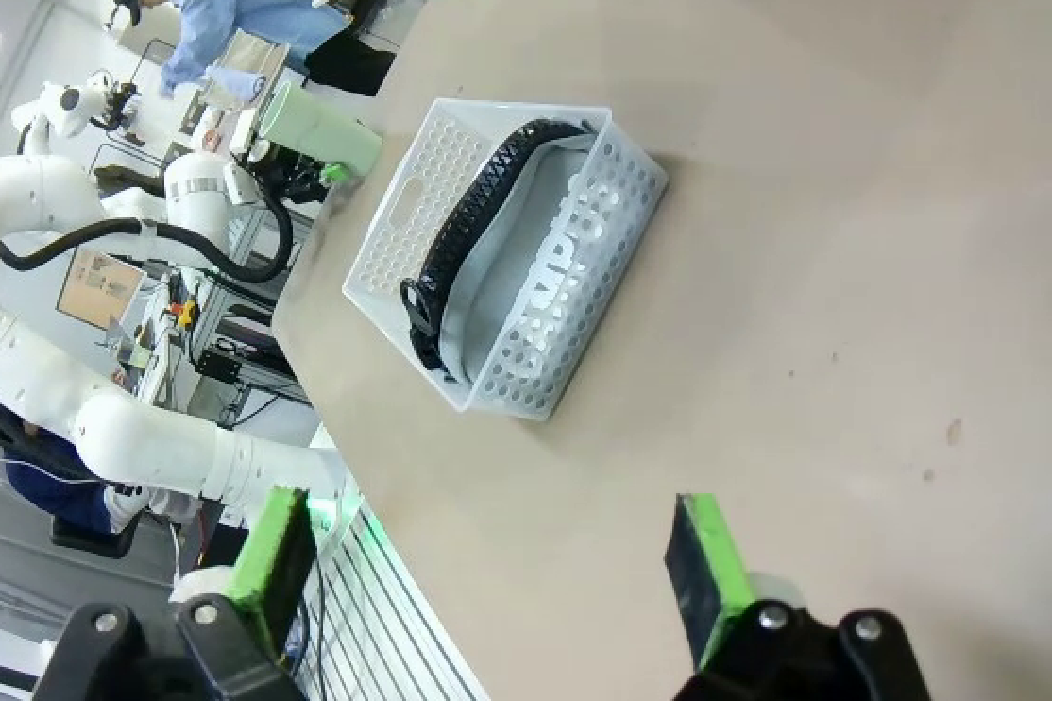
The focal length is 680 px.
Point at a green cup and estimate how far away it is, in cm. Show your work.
Position in the image: (299, 121)
Endpoints: (266, 106), (379, 150)
Span in the image = sqrt((379 - 266)**2 + (150 - 106)**2) = 121 px
Physical span ~ 17.2 cm
Distance = focal length * physical span / span in the image = 680 * 17.2 / 121 = 96.7 cm
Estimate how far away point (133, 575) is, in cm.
319.7
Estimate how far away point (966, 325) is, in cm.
24.8
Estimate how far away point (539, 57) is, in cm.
67.1
